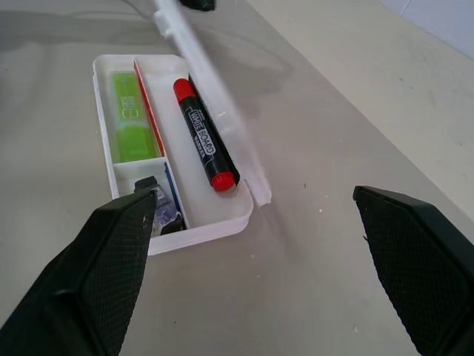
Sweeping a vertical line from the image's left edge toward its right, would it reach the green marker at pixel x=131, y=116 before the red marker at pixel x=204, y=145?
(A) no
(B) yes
B
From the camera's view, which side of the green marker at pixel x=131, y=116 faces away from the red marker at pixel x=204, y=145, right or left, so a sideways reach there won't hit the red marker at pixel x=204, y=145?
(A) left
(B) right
A
